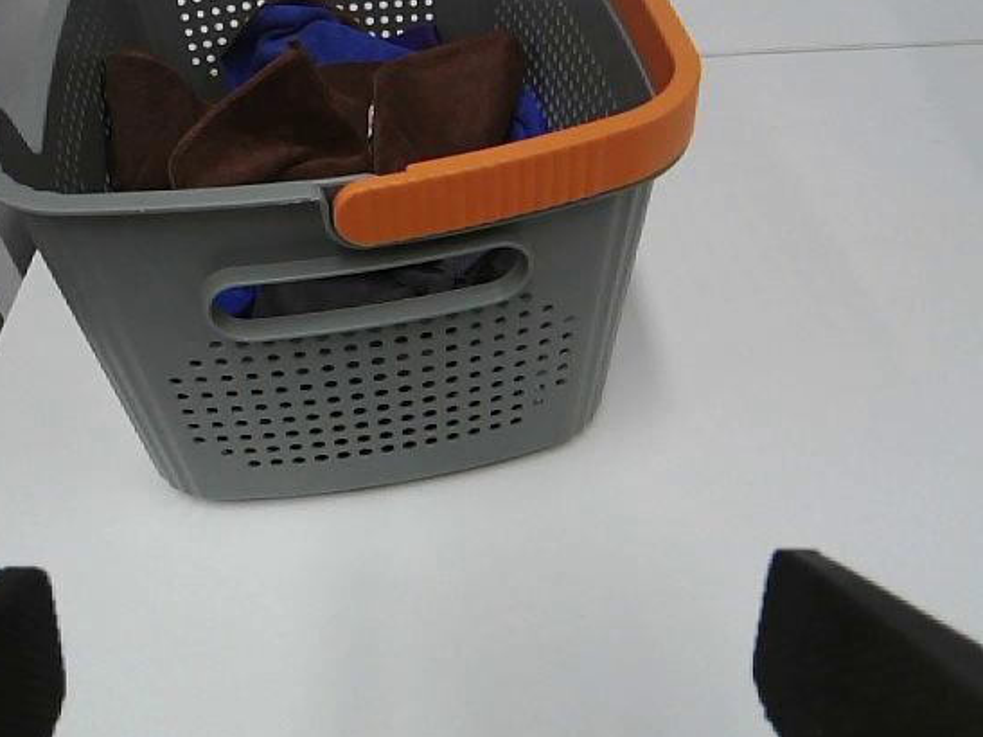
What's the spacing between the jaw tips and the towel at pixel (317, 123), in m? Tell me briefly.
About 0.41 m.

